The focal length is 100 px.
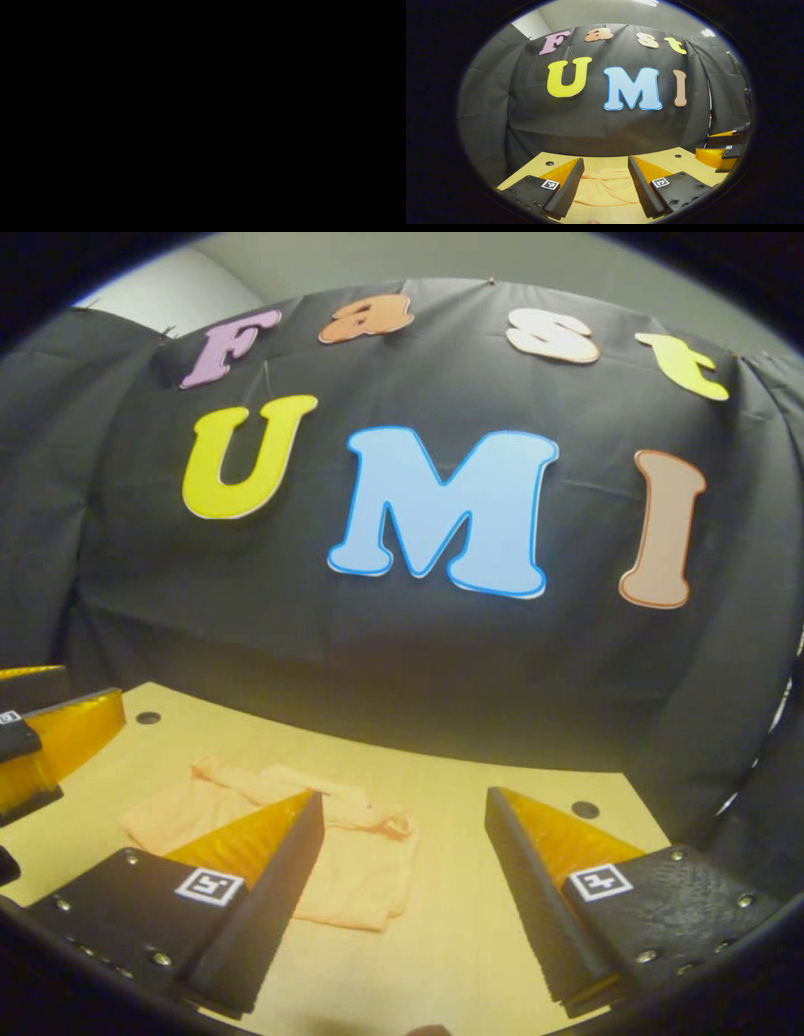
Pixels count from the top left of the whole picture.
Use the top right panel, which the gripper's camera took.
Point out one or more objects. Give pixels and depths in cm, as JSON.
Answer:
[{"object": "pale orange shirt", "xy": [606, 188], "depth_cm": 33.0}, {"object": "wooden table", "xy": [680, 163], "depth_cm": 43.0}]

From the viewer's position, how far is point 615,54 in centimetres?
60.7

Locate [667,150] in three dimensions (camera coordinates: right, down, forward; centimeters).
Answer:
(51.7, 33.7, 65.2)

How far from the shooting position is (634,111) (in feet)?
2.092

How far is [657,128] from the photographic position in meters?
0.655

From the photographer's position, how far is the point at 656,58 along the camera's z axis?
0.623 m

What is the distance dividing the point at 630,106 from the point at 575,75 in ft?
1.518

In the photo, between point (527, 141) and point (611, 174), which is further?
point (527, 141)

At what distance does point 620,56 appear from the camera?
0.608m

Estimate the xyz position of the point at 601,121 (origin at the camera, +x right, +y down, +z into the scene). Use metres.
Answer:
(-0.023, 0.054, 0.636)

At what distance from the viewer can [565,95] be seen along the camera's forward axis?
656 mm

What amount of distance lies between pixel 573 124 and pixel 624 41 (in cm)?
83.8

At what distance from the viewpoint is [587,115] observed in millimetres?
637

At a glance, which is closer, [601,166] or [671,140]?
[601,166]

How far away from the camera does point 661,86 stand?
24.90 inches

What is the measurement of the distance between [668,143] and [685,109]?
14.04 inches

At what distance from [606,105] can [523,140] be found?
2.705ft

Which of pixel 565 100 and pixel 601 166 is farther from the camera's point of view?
pixel 565 100
